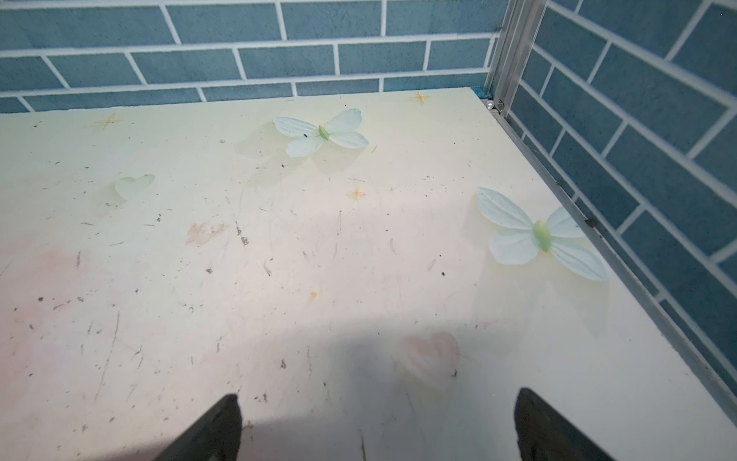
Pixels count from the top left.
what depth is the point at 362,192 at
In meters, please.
About 0.262 m.
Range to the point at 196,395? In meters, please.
About 0.152 m.
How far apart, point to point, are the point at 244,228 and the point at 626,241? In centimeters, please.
About 35.5 cm.
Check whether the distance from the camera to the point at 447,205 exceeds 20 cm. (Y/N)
Y.
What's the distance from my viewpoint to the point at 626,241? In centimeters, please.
About 26.4 cm.
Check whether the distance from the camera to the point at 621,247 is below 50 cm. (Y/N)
Y.
